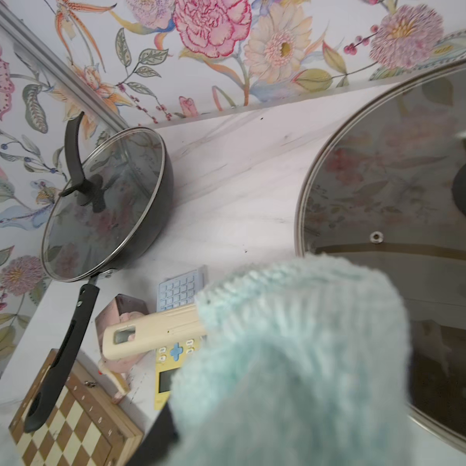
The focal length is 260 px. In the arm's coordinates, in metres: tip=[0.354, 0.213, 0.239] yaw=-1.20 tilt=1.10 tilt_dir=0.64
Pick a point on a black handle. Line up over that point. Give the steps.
Black handle: pixel (42, 405)
Going straight down, the gripper lands at: (342, 393)
Gap right in the image ≈ -0.296 m
Gap up in the image ≈ -0.014 m
Image right, in the arm's axes = (cos(yaw), sin(yaw)) = (cos(-1.20), sin(-1.20)) = (0.362, -0.932)
Image up, in the arm's axes = (-sin(yaw), cos(yaw)) = (0.932, 0.362)
Move = gap right · image right + gap up · image up = -0.296 · (0.362, -0.932) + (-0.014) · (0.932, 0.362) = (-0.120, 0.271) m
New position = tip + move = (0.354, 0.213) + (-0.120, 0.271) = (0.234, 0.484) m
Length of the move = √((-0.120)² + 0.271²) = 0.296 m
Lined up before the move (within 0.02 m)? 0.296 ≥ 0.02, so no
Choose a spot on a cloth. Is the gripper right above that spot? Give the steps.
Cloth: pixel (288, 392)
Going straight down, the gripper lands at: (342, 393)
Gap right in the image ≈ 0.023 m (measured parallel to the ground, though from here the point appears left of the landing spot)
Gap up in the image ≈ -0.006 m
Image right, in the arm's axes = (cos(yaw), sin(yaw)) = (cos(-1.20), sin(-1.20)) = (0.362, -0.932)
Image up, in the arm's axes = (-sin(yaw), cos(yaw)) = (0.932, 0.362)
Move = gap right · image right + gap up · image up = 0.023 · (0.362, -0.932) + (-0.006) · (0.932, 0.362) = (0.003, -0.024) m
New position = tip + move = (0.354, 0.213) + (0.003, -0.024) = (0.357, 0.189) m
Length of the move = √(0.003² + (-0.024)²) = 0.024 m
Lined up (within 0.02 m)? 0.024 ≥ 0.02, so no
